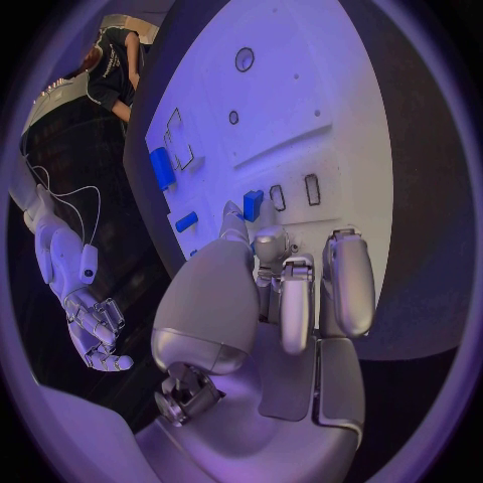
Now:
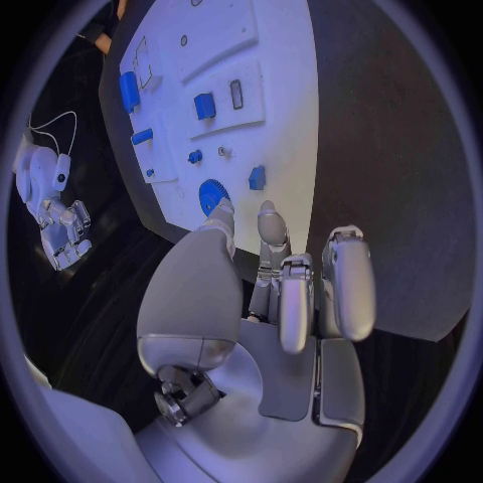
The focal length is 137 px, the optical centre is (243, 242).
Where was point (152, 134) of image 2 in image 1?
[197, 219]
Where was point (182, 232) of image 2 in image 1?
hidden
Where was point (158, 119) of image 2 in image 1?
[203, 203]
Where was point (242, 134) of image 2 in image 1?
[315, 229]
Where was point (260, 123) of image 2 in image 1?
[338, 219]
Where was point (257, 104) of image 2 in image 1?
[336, 200]
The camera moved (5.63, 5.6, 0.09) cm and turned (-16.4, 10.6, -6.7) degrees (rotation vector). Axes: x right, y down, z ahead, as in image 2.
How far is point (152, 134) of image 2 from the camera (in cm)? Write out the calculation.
Match in image 1: (197, 219)
Lens distortion: too large to triangulate
Depth by eye: about 18.6 cm
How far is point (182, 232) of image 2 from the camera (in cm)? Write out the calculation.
Match in image 1: hidden, so can't triangulate
Depth by eye: about 35.2 cm
